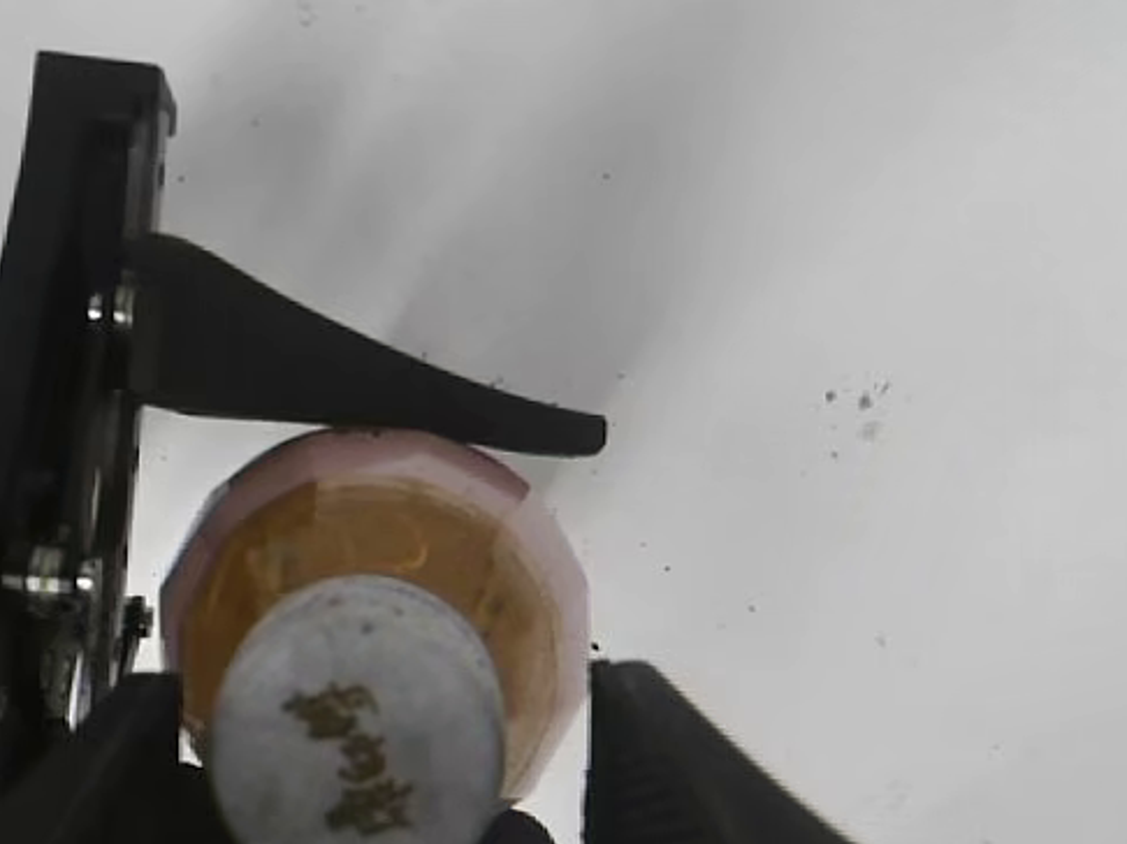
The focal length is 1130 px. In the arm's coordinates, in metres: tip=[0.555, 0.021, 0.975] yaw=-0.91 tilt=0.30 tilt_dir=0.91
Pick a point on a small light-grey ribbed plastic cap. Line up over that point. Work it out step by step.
Small light-grey ribbed plastic cap: pixel (358, 733)
Where the gripper would land: (386, 753)
Error right in the image: about -0.002 m
Error up in the image: about 0.008 m
Image right, in the arm's axes = (cos(yaw), sin(yaw)) = (cos(-0.91), sin(-0.91)) = (0.614, -0.790)
Image up, in the arm's axes = (-sin(yaw), cos(yaw)) = (0.790, 0.614)
Move = error right * image right + error up * image up = -0.002 * (0.614, -0.790) + 0.008 * (0.790, 0.614) = (0.005, 0.006) m
Goal = tip + move = (0.555, 0.021) + (0.005, 0.006) = (0.560, 0.027) m
Distance to move = sqrt(0.005^2 + 0.006^2) = 0.008 m
Lined up before moving (within 0.02 m)? 0.008 < 0.02, so yes
